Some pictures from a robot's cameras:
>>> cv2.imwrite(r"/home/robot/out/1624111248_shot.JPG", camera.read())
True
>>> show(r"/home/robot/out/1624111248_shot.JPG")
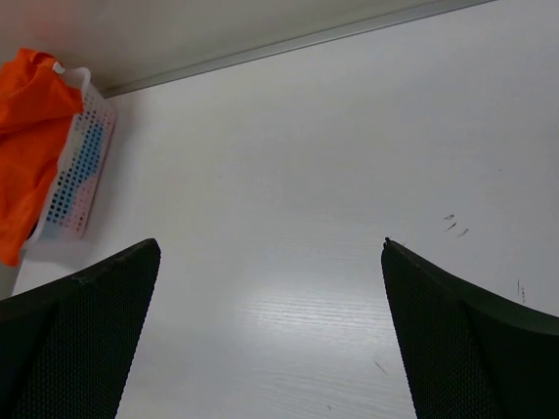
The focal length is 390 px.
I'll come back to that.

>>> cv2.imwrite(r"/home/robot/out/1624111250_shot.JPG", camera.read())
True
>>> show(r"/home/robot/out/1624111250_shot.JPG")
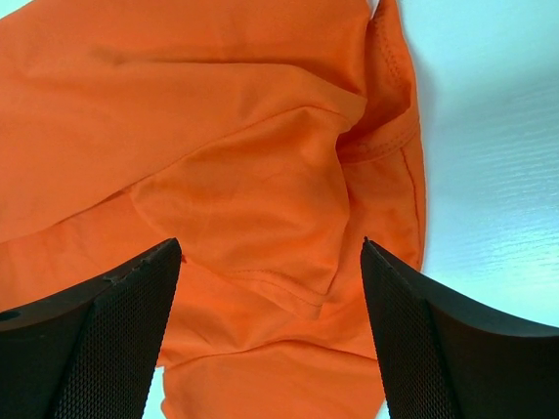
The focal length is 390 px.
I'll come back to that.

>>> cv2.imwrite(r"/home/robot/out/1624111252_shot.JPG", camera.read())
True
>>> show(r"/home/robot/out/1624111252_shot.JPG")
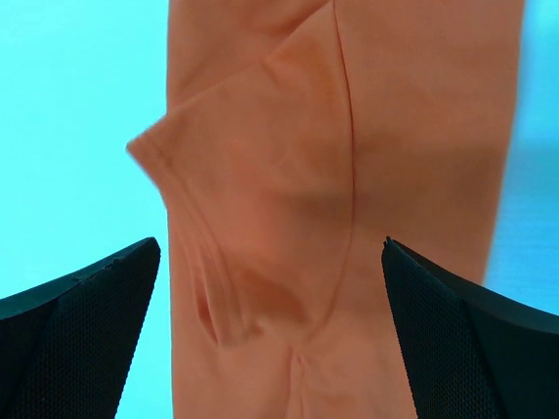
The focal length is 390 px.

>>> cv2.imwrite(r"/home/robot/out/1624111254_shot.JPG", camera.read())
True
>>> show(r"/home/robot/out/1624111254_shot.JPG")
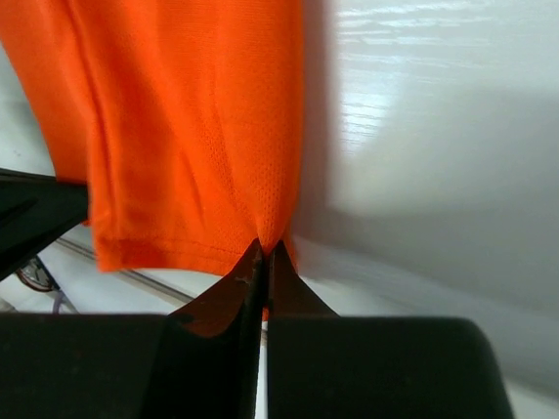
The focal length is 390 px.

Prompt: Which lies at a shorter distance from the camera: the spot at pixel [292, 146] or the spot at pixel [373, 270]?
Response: the spot at pixel [292, 146]

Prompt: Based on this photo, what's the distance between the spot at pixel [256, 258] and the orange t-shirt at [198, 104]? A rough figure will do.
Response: 6 cm

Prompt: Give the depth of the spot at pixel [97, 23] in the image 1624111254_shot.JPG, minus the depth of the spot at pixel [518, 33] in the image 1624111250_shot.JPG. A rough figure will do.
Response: -3 cm

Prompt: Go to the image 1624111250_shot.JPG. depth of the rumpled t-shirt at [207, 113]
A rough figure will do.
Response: 23 cm

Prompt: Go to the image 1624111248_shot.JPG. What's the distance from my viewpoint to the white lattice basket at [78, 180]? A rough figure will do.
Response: 69 cm

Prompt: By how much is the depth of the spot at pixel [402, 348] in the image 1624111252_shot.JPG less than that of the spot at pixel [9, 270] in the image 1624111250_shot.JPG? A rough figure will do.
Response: 22 cm

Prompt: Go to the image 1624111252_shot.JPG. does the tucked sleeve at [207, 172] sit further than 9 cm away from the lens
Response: yes

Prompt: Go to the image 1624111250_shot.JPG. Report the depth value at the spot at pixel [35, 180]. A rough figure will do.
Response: 30 cm

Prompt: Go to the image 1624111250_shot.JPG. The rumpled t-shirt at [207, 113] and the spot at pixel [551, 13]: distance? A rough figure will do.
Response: 18 cm

